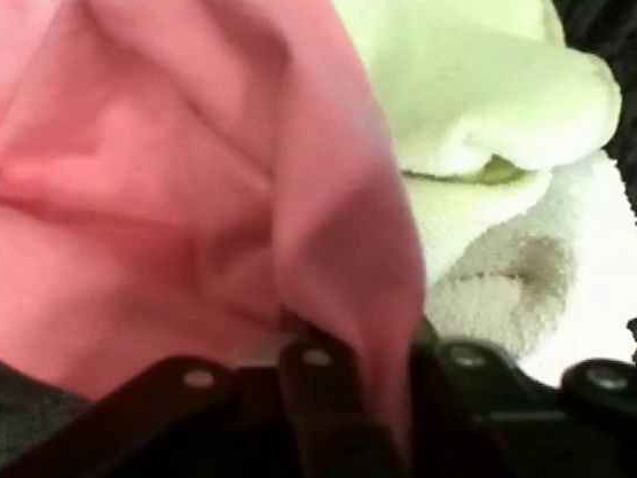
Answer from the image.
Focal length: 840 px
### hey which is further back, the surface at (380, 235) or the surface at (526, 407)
The surface at (380, 235)

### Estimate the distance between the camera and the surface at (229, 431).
119 mm

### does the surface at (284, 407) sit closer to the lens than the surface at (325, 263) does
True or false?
True

